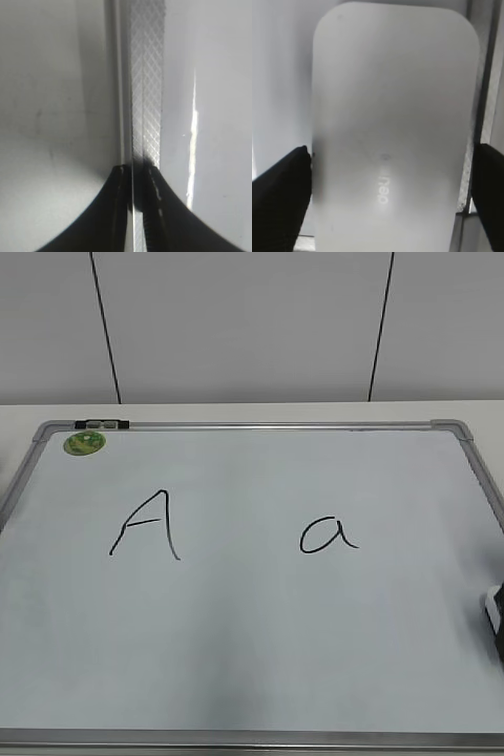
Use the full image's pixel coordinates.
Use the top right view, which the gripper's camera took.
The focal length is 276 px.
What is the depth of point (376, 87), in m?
0.109
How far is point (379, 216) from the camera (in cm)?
12.3
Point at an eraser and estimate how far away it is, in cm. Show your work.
Position in the image: (391, 127)
Edge pixels: (313, 126), (469, 130)
Span in pixels = √((469 - 313)² + (130 - 126)²) = 156 px
Actual span ≈ 6.4 cm
Distance = focal length × actual span / span in pixels = 276 × 6.4 / 156 = 11.3 cm
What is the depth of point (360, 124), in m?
0.112
